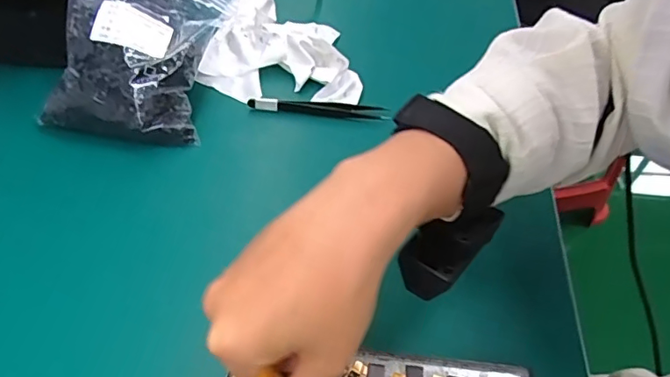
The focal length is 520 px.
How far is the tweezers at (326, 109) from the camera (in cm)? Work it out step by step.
Edges: (248, 104), (388, 114)
Real span parallel to the image plane: about 12.5 cm
Apparent span = sqrt((388 - 248)^2 + (114 - 104)^2) = 140 px
Distance = focal length * real span / apparent span = 520 * 12.5 / 140 = 46.4 cm
